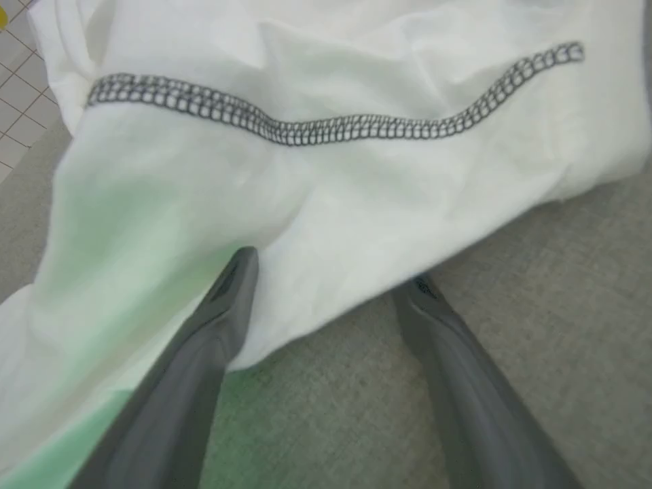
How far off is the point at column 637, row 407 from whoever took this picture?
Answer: Approx. 7 centimetres.
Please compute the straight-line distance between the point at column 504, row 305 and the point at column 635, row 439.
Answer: Approx. 4 centimetres.
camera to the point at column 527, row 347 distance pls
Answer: Approx. 9 centimetres.
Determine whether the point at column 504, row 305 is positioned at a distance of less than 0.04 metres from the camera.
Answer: No.
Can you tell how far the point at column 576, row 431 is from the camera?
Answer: Approx. 8 centimetres.
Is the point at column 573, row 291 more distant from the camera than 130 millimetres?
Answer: No.
